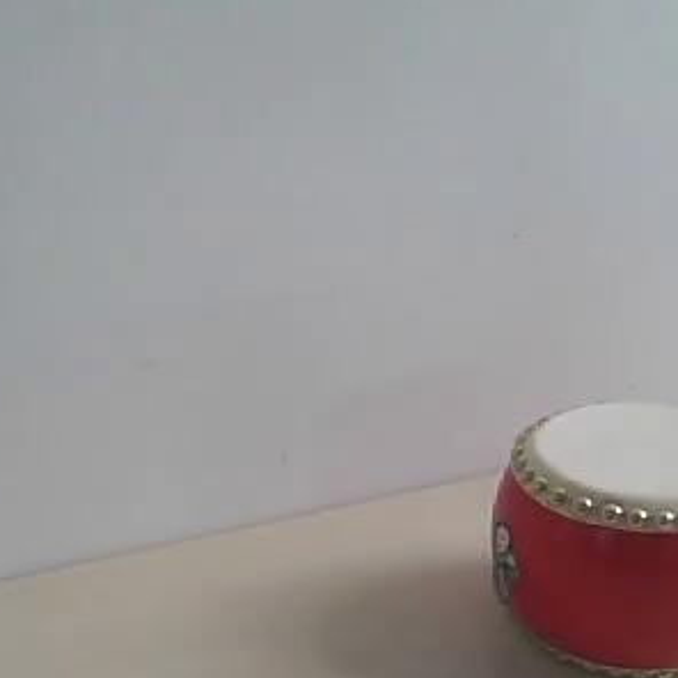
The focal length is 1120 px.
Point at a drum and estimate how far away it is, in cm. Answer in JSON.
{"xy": [635, 507], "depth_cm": 53.4}
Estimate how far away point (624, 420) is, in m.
0.601
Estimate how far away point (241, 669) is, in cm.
60.8
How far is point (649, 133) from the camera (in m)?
0.680
